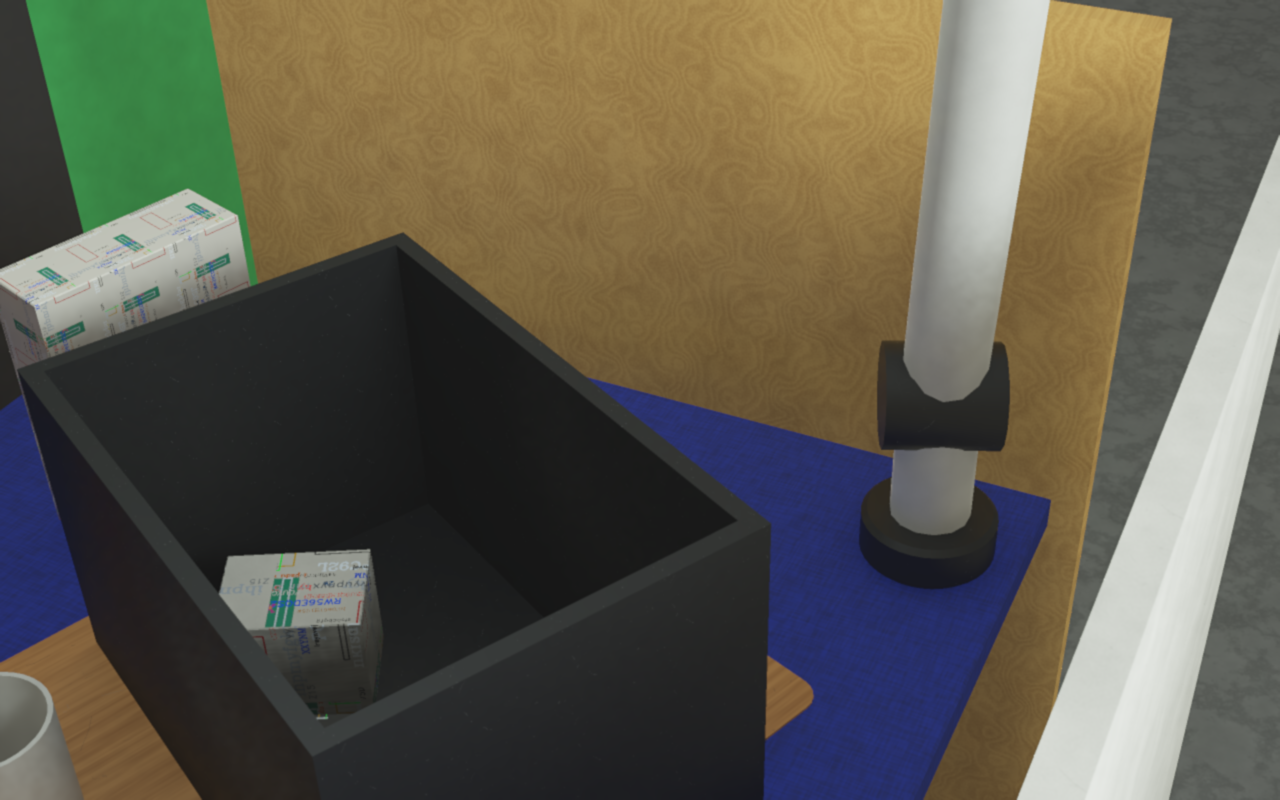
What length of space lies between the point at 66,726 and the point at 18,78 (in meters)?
0.644

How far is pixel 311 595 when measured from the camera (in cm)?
102.6

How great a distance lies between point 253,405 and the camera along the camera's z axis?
1.084 metres

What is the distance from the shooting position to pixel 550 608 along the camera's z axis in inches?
43.36

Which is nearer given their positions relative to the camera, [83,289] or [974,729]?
[83,289]

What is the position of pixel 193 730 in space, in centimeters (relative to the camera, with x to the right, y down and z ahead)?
(-25.1, 18.6, 94.0)

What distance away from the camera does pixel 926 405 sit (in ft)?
3.483

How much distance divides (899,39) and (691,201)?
233mm

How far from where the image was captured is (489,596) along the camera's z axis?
113.5cm

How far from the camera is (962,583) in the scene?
1.134 meters

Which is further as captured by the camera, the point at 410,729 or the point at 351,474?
the point at 351,474

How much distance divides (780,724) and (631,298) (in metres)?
0.491

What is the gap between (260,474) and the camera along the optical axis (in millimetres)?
1114

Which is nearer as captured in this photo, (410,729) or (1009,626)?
(410,729)

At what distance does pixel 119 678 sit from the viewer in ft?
3.556

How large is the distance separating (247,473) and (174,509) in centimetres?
5.3

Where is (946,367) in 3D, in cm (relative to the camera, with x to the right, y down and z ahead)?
(19.0, -2.0, 103.9)

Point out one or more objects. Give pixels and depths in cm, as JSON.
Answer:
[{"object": "box", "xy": [313, 622], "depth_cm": 100.6}]
